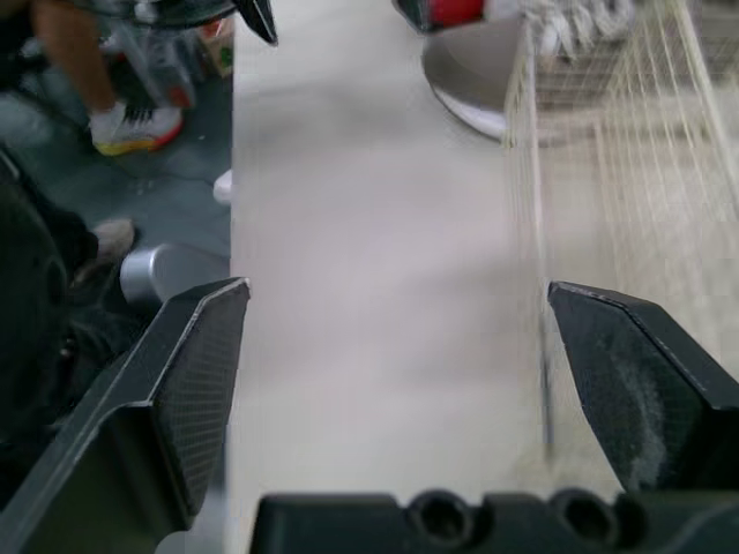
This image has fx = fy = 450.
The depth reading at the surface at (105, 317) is 39.9 centimeters.
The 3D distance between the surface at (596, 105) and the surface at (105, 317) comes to 44.1 centimeters.
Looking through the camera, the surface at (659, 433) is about 6.7 centimeters away.
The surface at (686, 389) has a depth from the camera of 6.2 centimeters.
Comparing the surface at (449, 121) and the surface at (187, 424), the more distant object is the surface at (449, 121).
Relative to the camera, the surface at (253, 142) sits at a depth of 36.8 centimeters.
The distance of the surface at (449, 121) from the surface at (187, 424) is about 33.3 centimeters.
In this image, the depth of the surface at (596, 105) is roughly 32.9 centimeters.
